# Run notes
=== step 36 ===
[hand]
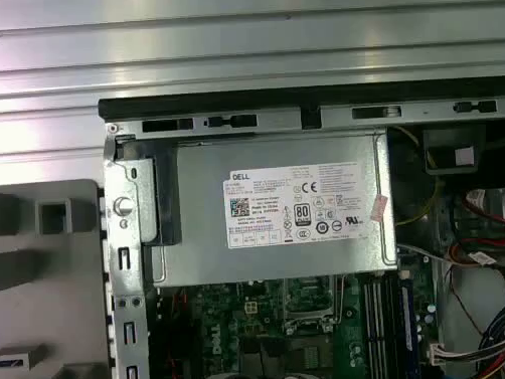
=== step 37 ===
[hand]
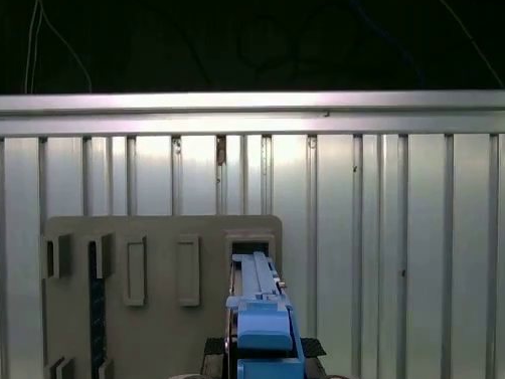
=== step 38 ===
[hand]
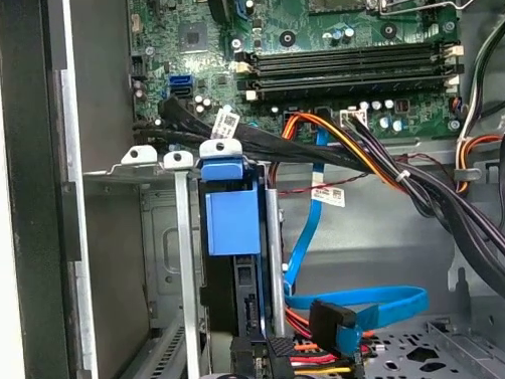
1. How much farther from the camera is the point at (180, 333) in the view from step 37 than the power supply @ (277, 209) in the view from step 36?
12.2 cm
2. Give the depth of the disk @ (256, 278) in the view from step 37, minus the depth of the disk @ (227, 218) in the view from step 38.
3.5 cm
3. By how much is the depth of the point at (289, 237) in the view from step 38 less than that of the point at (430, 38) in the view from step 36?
8.3 cm
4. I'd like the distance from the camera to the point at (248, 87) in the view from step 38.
approx. 28.9 cm
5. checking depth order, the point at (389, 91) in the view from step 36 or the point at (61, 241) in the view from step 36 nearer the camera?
the point at (389, 91) in the view from step 36
